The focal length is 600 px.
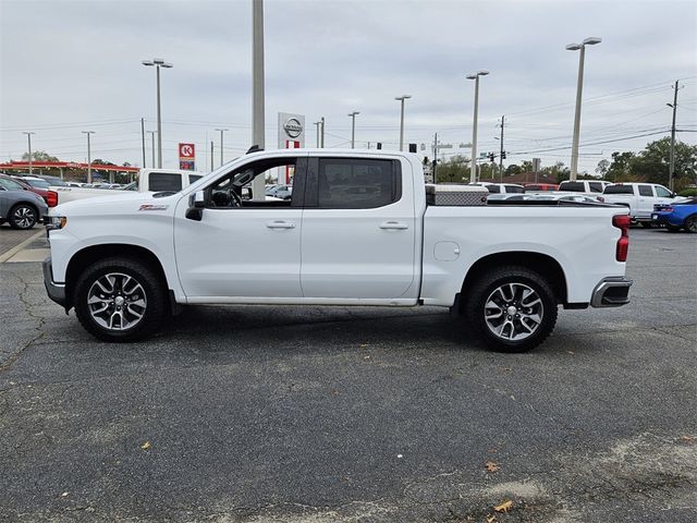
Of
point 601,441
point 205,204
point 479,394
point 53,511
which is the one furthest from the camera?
point 205,204

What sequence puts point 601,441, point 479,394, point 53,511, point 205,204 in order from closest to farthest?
1. point 53,511
2. point 601,441
3. point 479,394
4. point 205,204

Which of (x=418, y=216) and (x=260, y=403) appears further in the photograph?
(x=418, y=216)

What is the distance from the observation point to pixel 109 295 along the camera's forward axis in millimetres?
5816

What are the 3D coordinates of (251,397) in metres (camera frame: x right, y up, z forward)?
(-0.74, -1.04, 4.55)

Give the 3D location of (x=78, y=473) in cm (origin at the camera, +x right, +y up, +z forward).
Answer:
(-154, -121, 341)

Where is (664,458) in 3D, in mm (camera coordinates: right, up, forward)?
(1980, -1230, 3730)

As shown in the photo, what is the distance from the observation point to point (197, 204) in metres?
5.60

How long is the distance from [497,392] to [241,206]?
2.96 meters

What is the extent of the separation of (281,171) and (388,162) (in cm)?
450

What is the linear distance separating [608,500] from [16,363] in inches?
189

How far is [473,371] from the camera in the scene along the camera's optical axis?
5293 millimetres

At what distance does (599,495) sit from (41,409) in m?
3.72

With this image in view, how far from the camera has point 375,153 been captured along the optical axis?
232 inches

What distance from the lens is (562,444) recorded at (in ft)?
12.8

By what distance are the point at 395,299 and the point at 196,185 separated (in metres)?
2.24

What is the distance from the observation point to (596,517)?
10.1 feet

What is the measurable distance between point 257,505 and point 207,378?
1985mm

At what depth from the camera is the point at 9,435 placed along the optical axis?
3.86 m

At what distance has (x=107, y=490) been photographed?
10.6ft

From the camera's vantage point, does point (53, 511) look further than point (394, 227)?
No

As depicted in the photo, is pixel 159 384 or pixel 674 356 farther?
pixel 674 356

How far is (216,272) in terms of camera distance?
575cm
